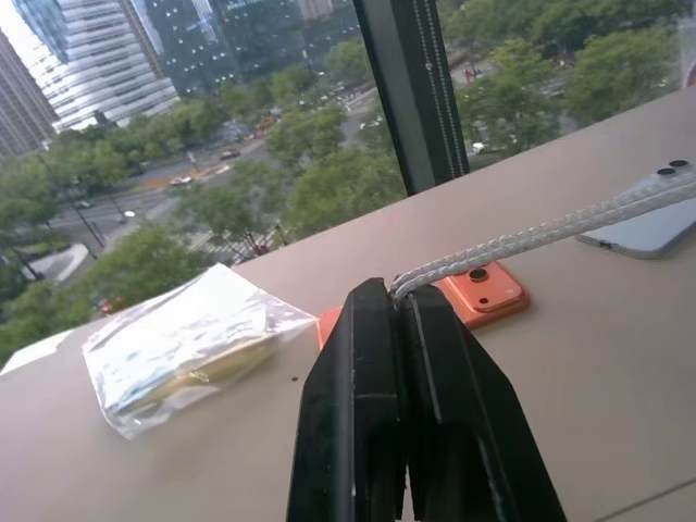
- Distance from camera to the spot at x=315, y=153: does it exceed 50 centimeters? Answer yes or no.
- yes
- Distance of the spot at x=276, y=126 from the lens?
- I'd say 108.7 centimeters.
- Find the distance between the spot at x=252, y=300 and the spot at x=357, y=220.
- Around 20.0 centimeters.
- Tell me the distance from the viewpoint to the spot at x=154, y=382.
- Its depth is about 37.8 centimeters.
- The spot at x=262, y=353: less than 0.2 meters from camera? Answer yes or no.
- no
